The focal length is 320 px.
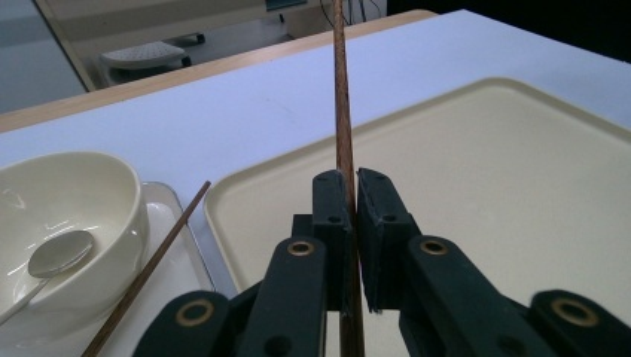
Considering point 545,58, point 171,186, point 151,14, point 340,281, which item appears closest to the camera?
point 340,281

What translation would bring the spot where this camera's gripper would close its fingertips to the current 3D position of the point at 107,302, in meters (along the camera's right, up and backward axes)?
(-0.126, -0.062, -0.066)

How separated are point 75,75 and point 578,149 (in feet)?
4.858

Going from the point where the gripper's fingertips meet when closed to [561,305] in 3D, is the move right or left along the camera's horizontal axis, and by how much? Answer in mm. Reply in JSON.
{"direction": "right", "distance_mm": 34}

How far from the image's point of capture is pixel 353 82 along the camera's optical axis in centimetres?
41.0

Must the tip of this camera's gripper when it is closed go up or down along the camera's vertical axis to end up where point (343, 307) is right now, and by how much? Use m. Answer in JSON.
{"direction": "down", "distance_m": 0.024}

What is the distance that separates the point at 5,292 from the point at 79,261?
0.045 metres

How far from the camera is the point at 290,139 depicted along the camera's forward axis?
1.084ft

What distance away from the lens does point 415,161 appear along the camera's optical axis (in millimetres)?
299

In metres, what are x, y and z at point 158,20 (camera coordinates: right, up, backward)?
(-0.612, 0.616, -1.245)

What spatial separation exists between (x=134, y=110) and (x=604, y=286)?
18.07 inches

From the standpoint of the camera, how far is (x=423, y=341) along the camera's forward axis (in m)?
0.067

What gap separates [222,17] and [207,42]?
731 millimetres

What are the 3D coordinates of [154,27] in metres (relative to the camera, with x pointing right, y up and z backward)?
(-0.634, 0.591, -1.253)

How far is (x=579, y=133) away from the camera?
32.3cm

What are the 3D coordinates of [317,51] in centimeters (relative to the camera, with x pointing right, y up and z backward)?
(0.2, 18.9, -47.9)

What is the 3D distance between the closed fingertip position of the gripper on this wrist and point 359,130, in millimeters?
222

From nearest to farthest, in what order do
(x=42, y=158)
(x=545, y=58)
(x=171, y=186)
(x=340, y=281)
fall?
(x=340, y=281)
(x=42, y=158)
(x=171, y=186)
(x=545, y=58)

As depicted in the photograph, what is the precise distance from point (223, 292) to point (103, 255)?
0.080 m

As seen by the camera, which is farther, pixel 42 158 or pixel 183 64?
pixel 183 64

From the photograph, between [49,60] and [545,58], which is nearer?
[545,58]

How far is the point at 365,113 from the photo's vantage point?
36.0cm

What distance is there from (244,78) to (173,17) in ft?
3.561

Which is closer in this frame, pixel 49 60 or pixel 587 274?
pixel 587 274

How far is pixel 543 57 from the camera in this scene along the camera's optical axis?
1.481 feet

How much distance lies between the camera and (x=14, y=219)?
211 mm

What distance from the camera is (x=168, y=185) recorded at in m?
0.287
